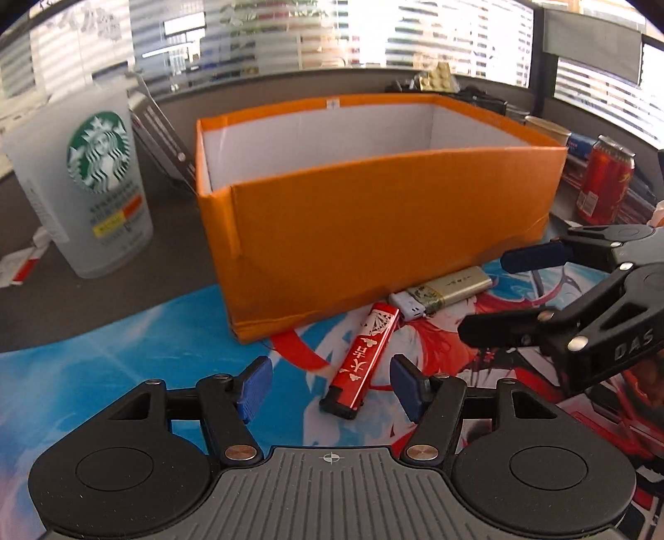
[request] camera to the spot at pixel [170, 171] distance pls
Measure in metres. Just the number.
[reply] 0.327
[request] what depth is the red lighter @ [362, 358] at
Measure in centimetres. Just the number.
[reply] 16.9
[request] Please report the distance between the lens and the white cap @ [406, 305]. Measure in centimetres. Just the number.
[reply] 19.9
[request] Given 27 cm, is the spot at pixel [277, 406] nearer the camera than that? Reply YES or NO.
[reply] YES.
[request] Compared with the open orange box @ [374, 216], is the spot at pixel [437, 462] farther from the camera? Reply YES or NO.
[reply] NO.
